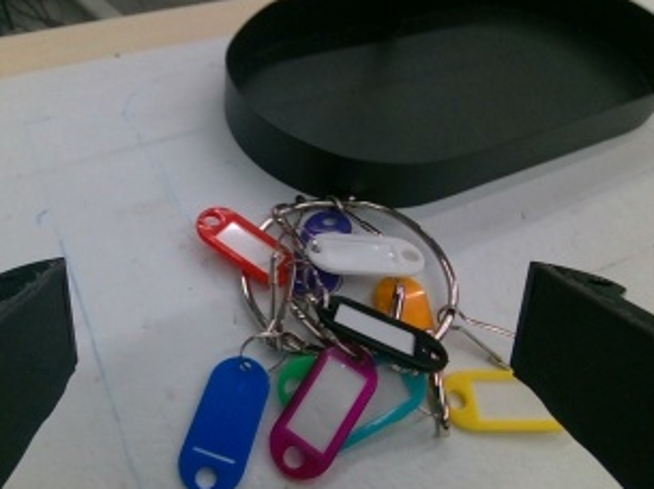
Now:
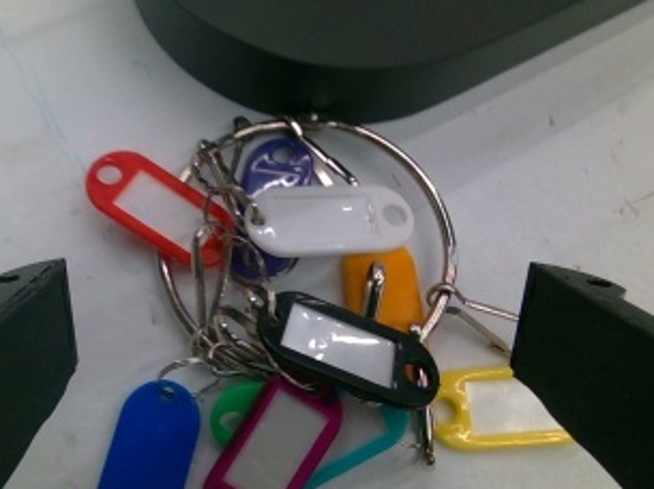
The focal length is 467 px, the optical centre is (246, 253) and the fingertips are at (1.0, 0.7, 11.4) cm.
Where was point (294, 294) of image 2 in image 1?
[342, 297]
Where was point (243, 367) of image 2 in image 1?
[302, 349]
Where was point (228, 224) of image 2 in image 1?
[292, 257]
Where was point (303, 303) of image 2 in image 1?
[348, 303]
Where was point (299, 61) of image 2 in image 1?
[343, 156]
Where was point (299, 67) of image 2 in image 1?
[339, 160]
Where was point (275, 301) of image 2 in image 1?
[328, 300]
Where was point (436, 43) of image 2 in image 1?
[435, 153]
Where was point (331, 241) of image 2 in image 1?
[366, 266]
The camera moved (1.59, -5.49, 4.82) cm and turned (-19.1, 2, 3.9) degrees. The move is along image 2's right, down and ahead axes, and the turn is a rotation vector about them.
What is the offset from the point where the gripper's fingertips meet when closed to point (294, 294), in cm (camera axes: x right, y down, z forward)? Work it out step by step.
Same point in image 1: (342, 297)
Lens distortion: small
Without the rotation = (342, 297) rotated by (19.1, -2, -3.9) degrees = (325, 133)
Parallax in y = 133 − 294 = -161 px
Pixels from centre = 133 − 253 = -120 px
Depth = (focal length × move down − pixels from centre × move ahead) ÷ parallax = (467 × (-5.49) − (-120) × 4.82) ÷ (-161) = (-2563.83 − (-578.4)) ÷ (-161) = -1985.43 ÷ (-161) = 12.3 cm
Right of the camera = (x − centre x) × depth ÷ focal length = (294 − 246) × 12.3 ÷ 467 = 1.3 cm
Down from the camera = (y − centre y) × depth ÷ focal length = (294 − 253) × 12.3 ÷ 467 = 1.1 cm
From the fingertips = (right, down, depth) − fingertips = (1.3, 1.1, 12.3) − (1.0, 0.7, 11.4) = (0.3, 0.4, 0.9) cm
Between the fingers? maybe
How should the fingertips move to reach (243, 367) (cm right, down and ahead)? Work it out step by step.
Same point in image 1: (302, 349)
Lens distortion: small
Without the rotation = (302, 349) rotated by (19.1, -2, -3.9) degrees = (286, 188)
Parallax in y = 188 − 367 = -179 px
Pixels from centre = 188 − 253 = -65 px
Depth = (focal length × move down − pixels from centre × move ahead) ÷ parallax = (467 × (-5.49) − (-65) × 4.82) ÷ (-179) = (-2563.83 − (-313.3)) ÷ (-179) = -2250.53 ÷ (-179) = 12.6 cm
Right of the camera = (x − centre x) × depth ÷ focal length = (243 − 246) × 12.6 ÷ 467 = -0.1 cm
Down from the camera = (y − centre y) × depth ÷ focal length = (367 − 253) × 12.6 ÷ 467 = 3.1 cm
From the fingertips = (right, down, depth) − fingertips = (-0.1, 3.1, 12.6) − (1.0, 0.7, 11.4) = (-1.1, 2.4, 1.2) cm
Between the fingers? no
